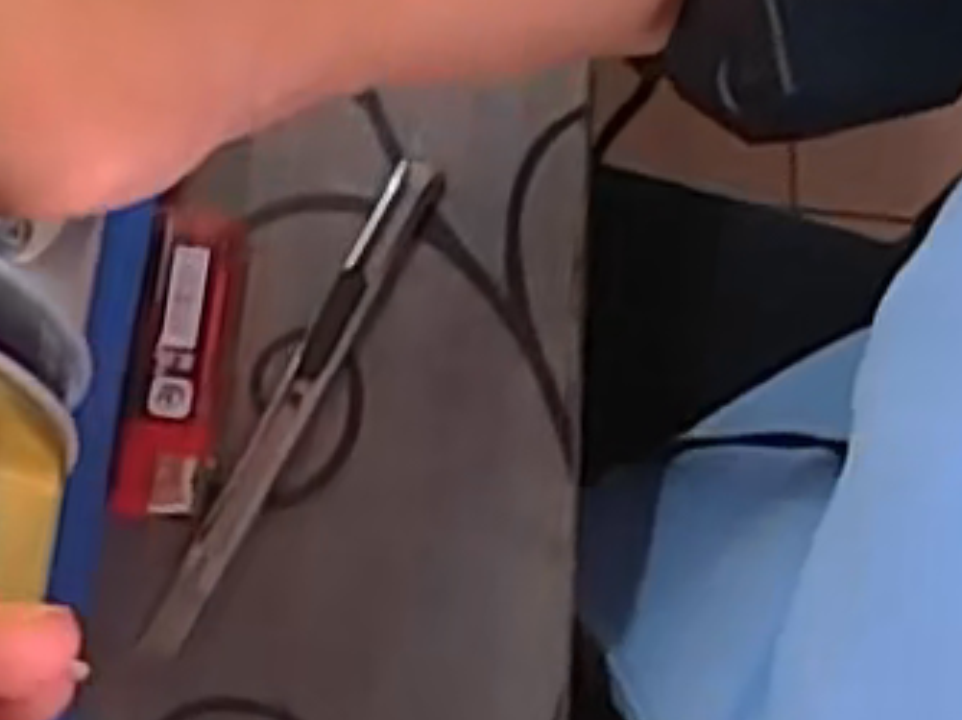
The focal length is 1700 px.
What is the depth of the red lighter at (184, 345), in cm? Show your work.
Endpoints: (209, 212), (153, 520)
True size ~ 7.5 cm
Size in pixels = sqrt((209 - 153)**2 + (520 - 212)**2) = 313 px
Depth = focal length * true size / size in pixels = 1700 * 7.5 / 313 = 40.7 cm
